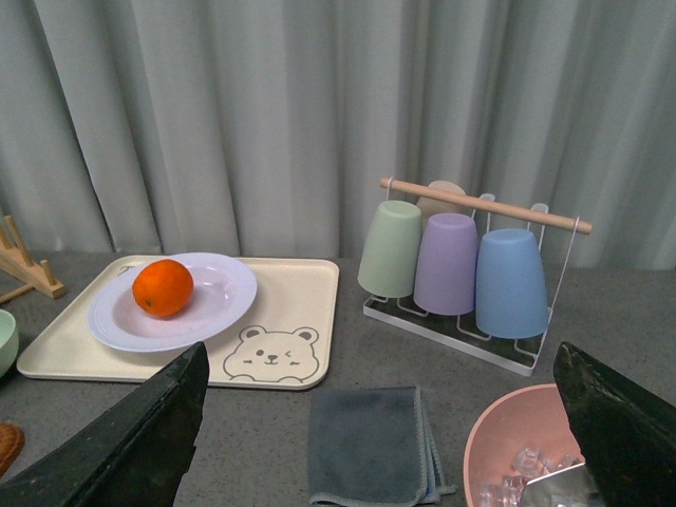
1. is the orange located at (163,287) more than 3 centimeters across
yes
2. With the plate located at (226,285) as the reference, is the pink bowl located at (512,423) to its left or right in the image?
right
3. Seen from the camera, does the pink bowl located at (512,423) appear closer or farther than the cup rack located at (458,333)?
closer
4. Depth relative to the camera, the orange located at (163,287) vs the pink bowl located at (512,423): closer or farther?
farther
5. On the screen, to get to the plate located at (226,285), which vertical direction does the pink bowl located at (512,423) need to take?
up
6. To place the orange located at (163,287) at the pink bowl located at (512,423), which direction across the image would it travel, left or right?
right
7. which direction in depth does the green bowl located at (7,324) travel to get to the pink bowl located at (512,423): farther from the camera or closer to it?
closer
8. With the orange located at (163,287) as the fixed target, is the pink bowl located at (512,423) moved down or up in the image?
up
